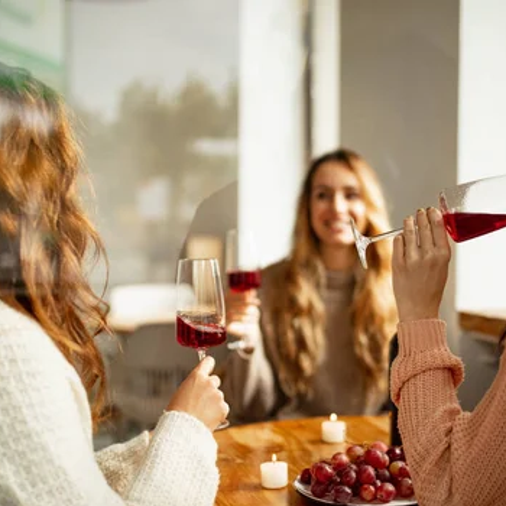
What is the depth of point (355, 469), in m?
1.149
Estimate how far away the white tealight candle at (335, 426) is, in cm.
151.7
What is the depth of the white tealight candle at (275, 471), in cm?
124.8
